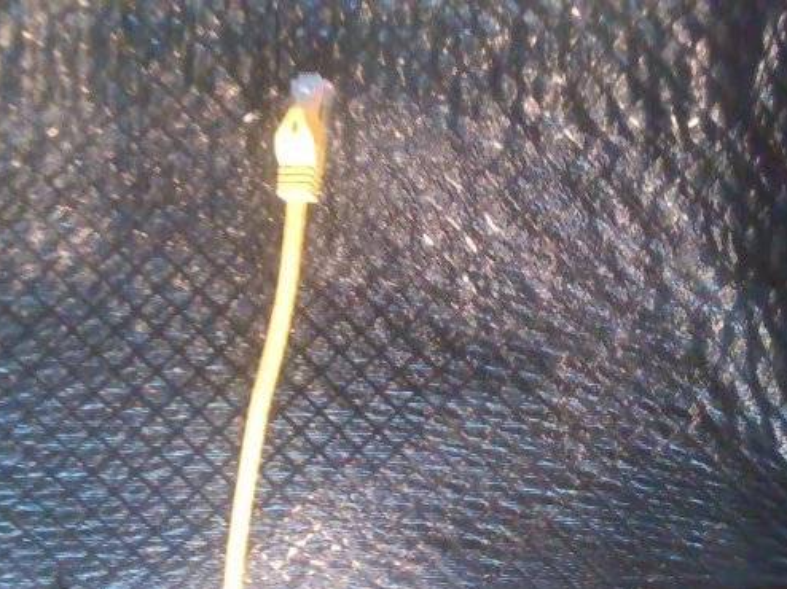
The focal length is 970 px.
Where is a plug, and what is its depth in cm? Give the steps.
Location: (301, 136)
Opposite edges: (293, 202), (309, 74)
Span in the image = √((309 - 293)² + (202 - 74)²) = 129 px
Physical span ≈ 3.9 cm
Distance from the camera = focal length × physical span / span in the image = 970 × 3.9 / 129 = 29.3 cm
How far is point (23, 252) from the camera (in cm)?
29.1
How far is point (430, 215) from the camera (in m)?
0.302
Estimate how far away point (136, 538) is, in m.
0.303
